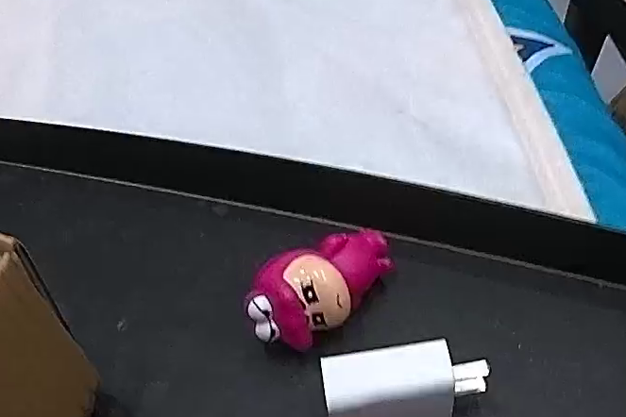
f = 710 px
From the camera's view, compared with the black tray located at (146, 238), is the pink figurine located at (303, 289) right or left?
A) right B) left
A

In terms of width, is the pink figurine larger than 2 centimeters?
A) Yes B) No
A

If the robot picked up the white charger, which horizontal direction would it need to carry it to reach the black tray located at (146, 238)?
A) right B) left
B

